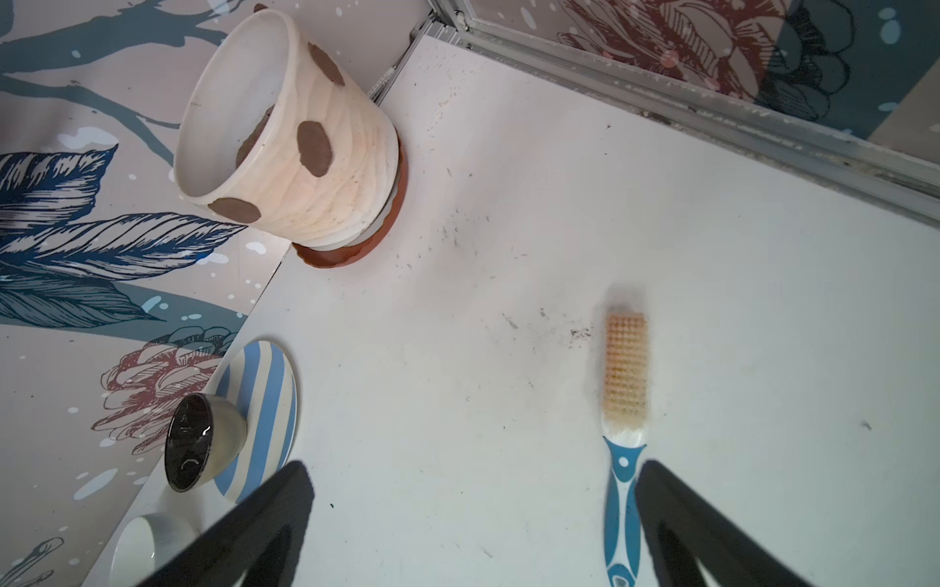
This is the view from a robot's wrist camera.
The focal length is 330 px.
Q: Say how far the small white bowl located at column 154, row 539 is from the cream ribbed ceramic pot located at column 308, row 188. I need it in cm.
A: roughly 46.6 cm
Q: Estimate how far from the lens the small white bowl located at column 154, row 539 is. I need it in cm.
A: roughly 41.7 cm
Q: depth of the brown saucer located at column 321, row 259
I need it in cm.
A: roughly 45.6 cm
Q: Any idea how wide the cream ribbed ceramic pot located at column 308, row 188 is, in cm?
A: roughly 17.4 cm
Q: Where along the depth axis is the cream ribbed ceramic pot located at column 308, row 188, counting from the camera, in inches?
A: roughly 12.9 in
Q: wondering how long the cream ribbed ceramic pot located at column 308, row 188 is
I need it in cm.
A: roughly 24.9 cm
